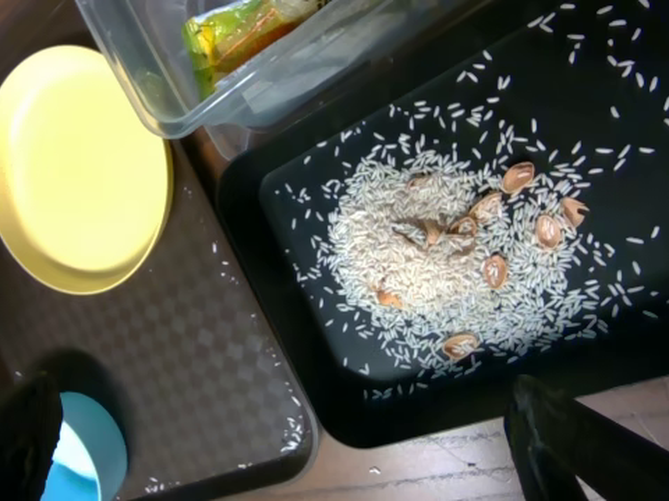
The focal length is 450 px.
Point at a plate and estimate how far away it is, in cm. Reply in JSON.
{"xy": [81, 166], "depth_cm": 35.5}
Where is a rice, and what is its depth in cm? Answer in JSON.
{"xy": [427, 274], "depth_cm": 26.7}
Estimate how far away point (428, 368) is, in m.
0.28
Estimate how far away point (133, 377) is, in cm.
37.0
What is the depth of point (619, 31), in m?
0.22
